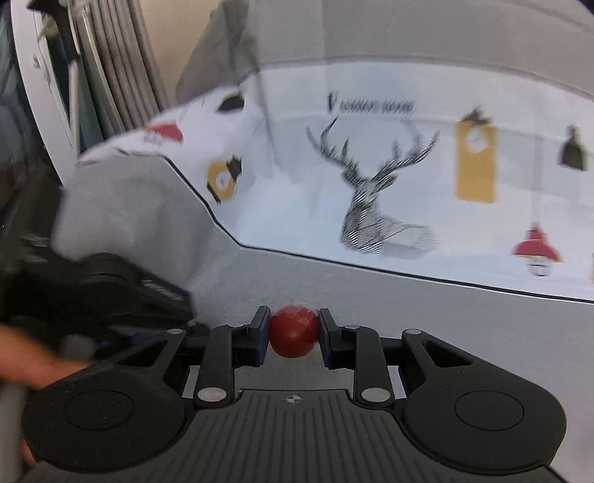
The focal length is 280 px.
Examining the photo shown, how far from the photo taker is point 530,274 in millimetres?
248

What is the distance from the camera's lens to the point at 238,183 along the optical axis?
390 millimetres

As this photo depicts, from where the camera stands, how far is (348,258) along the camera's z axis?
0.33 metres

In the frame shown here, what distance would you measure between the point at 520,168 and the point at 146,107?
0.92 metres

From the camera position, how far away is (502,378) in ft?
0.17

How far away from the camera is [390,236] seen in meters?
0.34

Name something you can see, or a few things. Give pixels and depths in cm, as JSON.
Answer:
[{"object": "small red round fruit", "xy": [294, 331], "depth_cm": 11.6}]

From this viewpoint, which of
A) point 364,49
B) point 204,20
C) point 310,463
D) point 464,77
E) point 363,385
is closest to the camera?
point 310,463

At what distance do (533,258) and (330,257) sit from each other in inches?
10.76

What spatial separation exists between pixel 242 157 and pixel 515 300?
41.0 centimetres

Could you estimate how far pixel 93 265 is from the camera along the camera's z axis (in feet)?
0.35

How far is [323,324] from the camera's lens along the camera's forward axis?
11.2 centimetres

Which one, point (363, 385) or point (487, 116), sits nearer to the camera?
point (363, 385)

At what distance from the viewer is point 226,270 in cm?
35.0

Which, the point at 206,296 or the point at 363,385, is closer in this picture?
the point at 363,385

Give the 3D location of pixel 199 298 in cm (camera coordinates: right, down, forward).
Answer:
(-11.5, 6.1, 31.9)

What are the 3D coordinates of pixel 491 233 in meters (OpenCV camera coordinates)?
(0.254, -0.019, 0.293)

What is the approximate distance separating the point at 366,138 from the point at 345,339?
342mm
